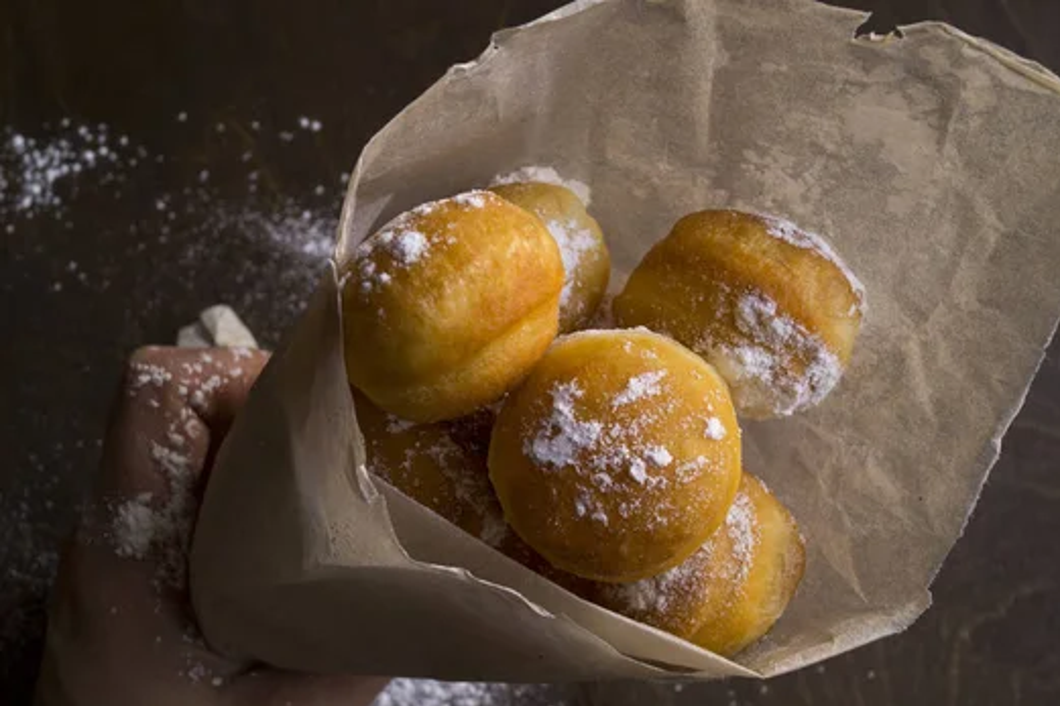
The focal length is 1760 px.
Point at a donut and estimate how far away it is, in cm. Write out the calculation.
Pixel: (709, 576)
Edge pixels: (497, 548), (802, 564)
Size in the image = sqrt((802 - 497)**2 + (564 - 548)**2) = 305 px
Physical size ~ 6.2 cm
Depth = focal length * physical size / size in the image = 1760 * 6.2 / 305 = 35.8 cm
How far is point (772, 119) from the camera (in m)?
0.375
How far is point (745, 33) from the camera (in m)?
0.363
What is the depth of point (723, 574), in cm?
35.3
